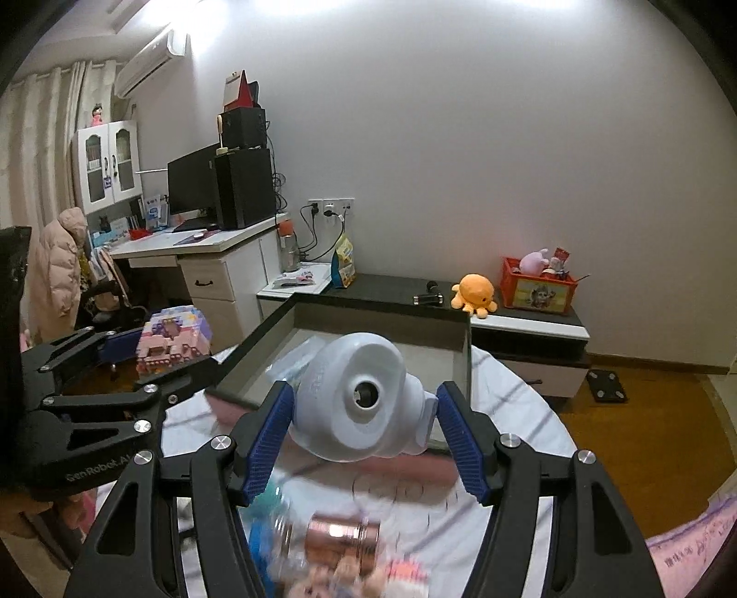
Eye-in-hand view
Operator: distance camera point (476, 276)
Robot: About 103.8 cm
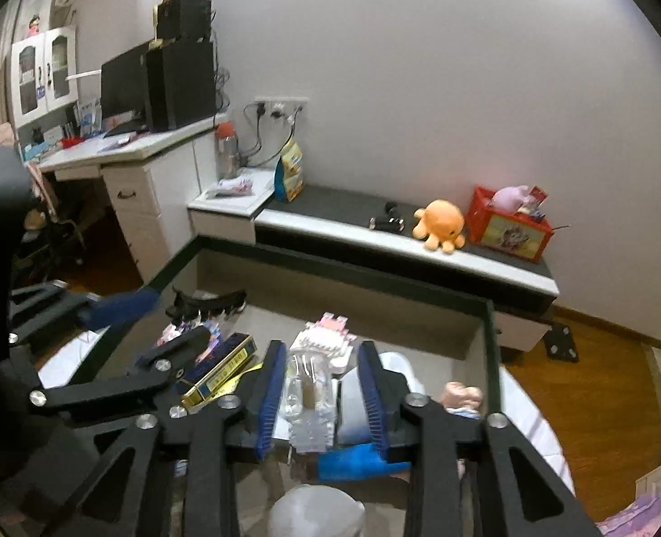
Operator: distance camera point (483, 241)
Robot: About 91.8 cm
